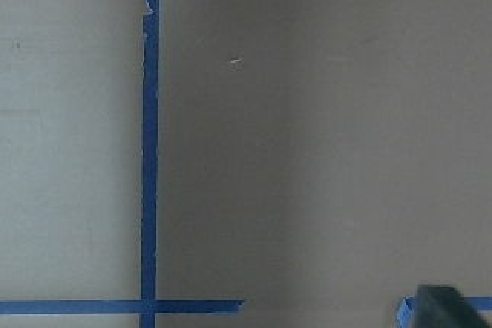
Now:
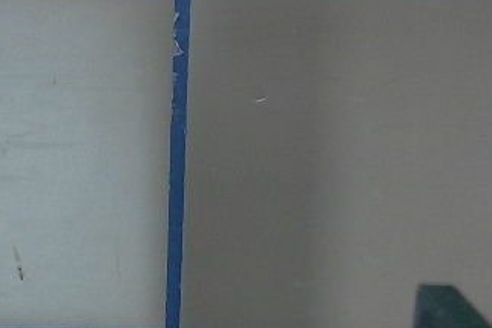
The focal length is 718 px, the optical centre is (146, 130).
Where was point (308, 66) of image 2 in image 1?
[285, 25]
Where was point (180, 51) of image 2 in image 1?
[150, 10]
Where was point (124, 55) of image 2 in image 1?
[92, 16]
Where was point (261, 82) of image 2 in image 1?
[235, 41]
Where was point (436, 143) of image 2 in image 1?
[417, 103]
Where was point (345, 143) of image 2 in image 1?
[324, 104]
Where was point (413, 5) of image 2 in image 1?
out of view
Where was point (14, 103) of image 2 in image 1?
out of view
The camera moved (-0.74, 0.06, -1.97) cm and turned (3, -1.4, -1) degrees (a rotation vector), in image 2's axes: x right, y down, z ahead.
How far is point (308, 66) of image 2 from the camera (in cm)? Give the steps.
In image 1: (285, 25)
Lens distortion: small
Corrected for the turn = (285, 25) rotated by (-3, 1.4, 1) degrees = (304, 65)
Disparity in x = 304 − 308 = -4 px, too small to triangulate
Estimated depth ≈ 44.2 cm
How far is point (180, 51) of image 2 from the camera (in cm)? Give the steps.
In image 1: (150, 10)
Lens distortion: small
Corrected for the turn = (150, 10) rotated by (-3, 1.4, 1) degrees = (169, 49)
Disparity in x = 169 − 180 = -11 px
Pixels from centre = 169 − 146 = 23 px
Depth = (focal length × move right − pixels from centre × move ahead) / disparity = (718 × (-0.74) − 23 × (-1.97)) / (-11) = (-531.32 − (-45.31)) / (-11) = -486.01 / (-11) = 44.2 cm
